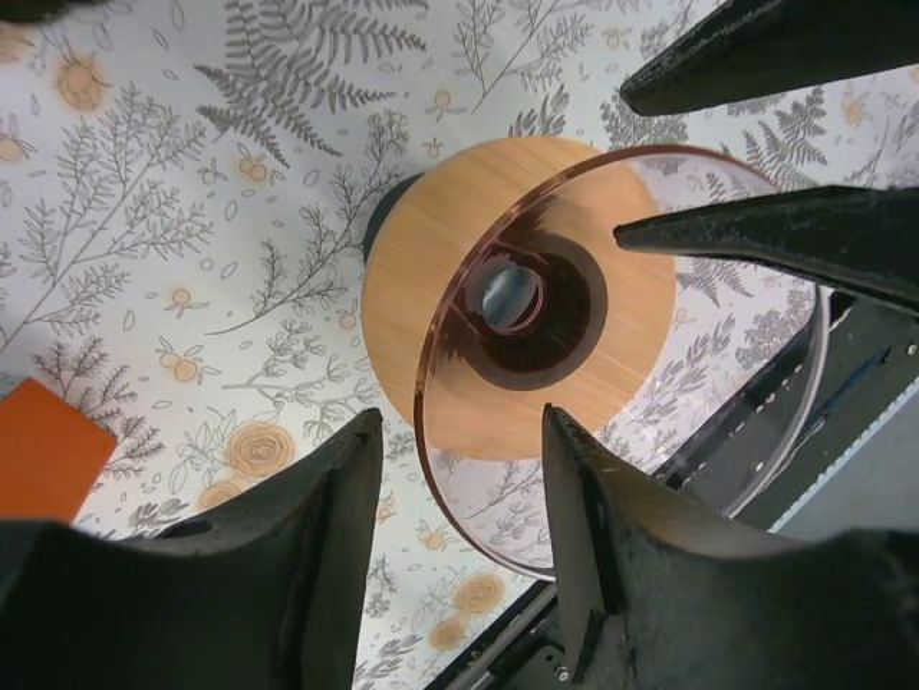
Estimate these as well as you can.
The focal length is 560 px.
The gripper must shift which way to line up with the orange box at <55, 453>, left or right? left
